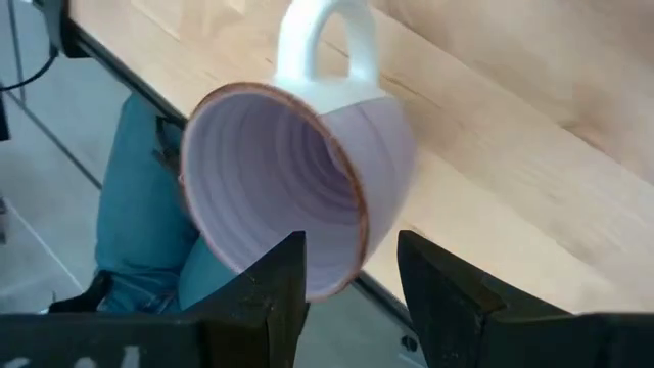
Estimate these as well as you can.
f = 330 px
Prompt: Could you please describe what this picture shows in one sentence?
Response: A pale purple and white mug with a brown rim lies on its side at the edge of a light wooden surface, with dark gripper fingers in front of it and teal fabric below.

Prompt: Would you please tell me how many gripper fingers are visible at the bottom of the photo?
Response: There are two gripper fingers visible.

Prompt: From the camera's point of view, which is nearer: the spot at pixel <170, 204> or the white handle located at <297, 43>?
Response: white handle located at <297, 43>

Prompt: Estimate how far the spot at pixel <68, 278> lies from the spot at pixel <87, 201> in the physical scene. Measure in mm.
Response: 1054

Prompt: Of the spot at pixel <68, 278> and the spot at pixel <173, 112>, which has the smaller depth?
Response: spot at pixel <173, 112>

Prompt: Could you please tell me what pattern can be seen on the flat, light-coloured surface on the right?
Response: Wood grain

